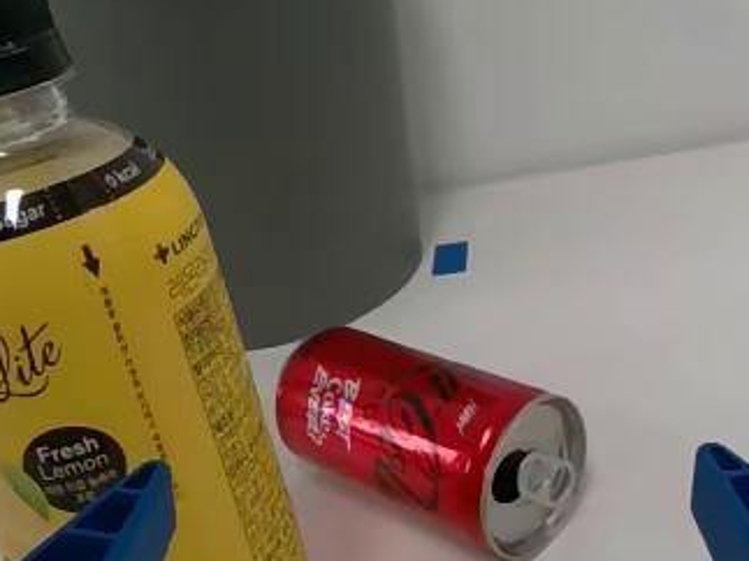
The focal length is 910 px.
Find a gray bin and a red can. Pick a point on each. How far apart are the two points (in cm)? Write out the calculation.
Gray bin: pixel (256, 77), depth: about 39.2 cm
Red can: pixel (432, 439), depth: about 28.3 cm
Difference in the image plane: about 15.0 cm
Depth difference = 39.2 - 28.3 = 10.9 cm
Distance = sqrt(difference in the image plane^2 + depth difference^2) = sqrt(15.0^2 + 10.9^2) = 18.5 cm
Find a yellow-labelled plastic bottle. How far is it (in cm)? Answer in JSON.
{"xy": [103, 399], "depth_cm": 16.8}
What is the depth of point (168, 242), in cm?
17.4
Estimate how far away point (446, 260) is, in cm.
50.1
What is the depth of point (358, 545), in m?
0.31
